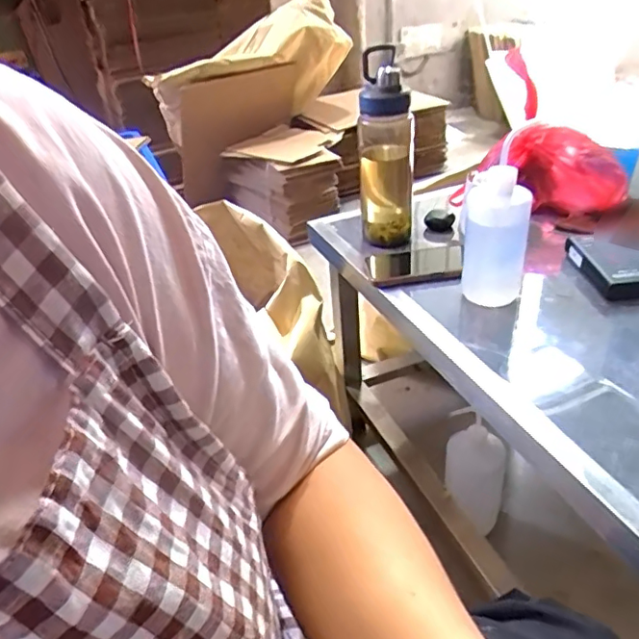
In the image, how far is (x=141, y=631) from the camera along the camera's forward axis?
0.179 metres

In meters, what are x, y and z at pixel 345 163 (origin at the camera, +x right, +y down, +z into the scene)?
(0.083, -0.510, 1.854)

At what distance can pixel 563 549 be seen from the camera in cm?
92.0

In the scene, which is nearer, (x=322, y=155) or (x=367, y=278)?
(x=367, y=278)

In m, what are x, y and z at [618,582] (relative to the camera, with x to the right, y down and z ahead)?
(0.455, 0.401, 0.866)

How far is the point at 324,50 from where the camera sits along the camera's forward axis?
181.8 cm

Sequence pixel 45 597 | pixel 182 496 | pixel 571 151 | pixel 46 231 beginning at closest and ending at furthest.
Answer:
pixel 45 597 → pixel 46 231 → pixel 182 496 → pixel 571 151

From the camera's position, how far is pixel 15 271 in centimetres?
18.0

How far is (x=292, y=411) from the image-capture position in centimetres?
31.0

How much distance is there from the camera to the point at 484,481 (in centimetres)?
88.2

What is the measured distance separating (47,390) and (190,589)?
82 mm

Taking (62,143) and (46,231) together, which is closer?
(46,231)

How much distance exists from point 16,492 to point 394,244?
0.720 m

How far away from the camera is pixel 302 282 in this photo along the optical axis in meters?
0.798

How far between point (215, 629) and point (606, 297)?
0.627 meters

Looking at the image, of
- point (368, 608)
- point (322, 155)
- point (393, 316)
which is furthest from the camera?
point (322, 155)

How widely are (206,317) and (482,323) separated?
0.493 meters

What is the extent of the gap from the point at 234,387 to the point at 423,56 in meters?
2.562

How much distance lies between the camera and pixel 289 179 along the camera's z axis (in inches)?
67.87

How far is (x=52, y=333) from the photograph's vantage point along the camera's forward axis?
184mm

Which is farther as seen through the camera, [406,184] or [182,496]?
[406,184]

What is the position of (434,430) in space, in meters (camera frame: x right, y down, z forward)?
(0.237, 0.229, 1.173)

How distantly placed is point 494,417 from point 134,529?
0.441 metres
